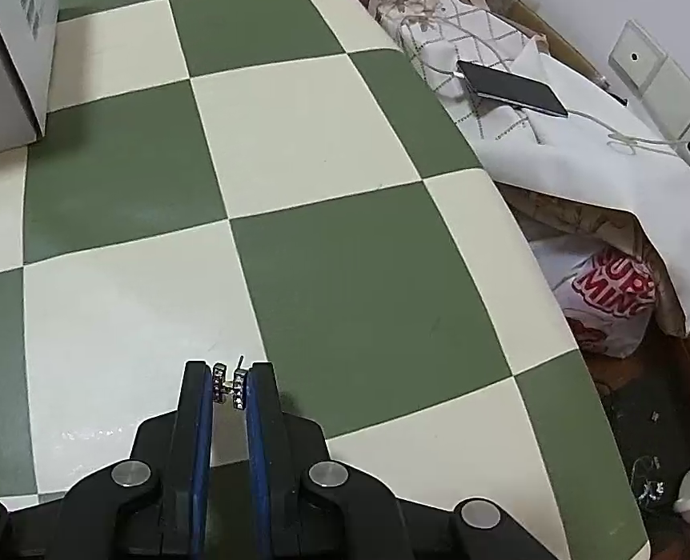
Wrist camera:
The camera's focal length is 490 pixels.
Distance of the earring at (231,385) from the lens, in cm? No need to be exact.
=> Roughly 13 centimetres from the viewpoint.
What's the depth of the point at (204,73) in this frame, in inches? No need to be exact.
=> It's roughly 8 inches from the lens.
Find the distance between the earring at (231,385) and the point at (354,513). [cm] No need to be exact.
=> About 7 centimetres apart.
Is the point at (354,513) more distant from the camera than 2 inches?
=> Yep.
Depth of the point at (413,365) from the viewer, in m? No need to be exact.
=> Roughly 0.15 metres.
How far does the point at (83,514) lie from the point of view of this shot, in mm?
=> Roughly 58 millimetres.
